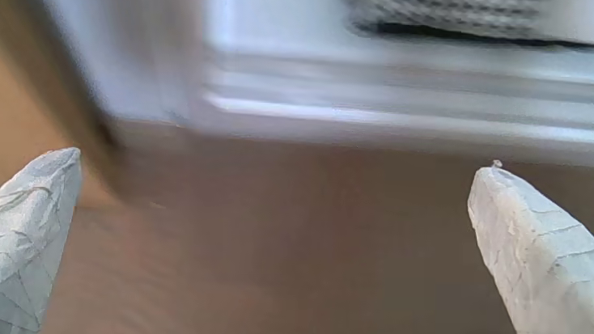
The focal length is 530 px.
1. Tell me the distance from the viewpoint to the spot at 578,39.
71.7 cm
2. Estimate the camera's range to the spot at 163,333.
68.6 cm
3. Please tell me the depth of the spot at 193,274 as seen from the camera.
71.6 cm
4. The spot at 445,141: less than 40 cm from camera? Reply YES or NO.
NO
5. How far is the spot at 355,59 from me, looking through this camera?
77.9 cm
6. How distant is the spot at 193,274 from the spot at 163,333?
8.9 cm
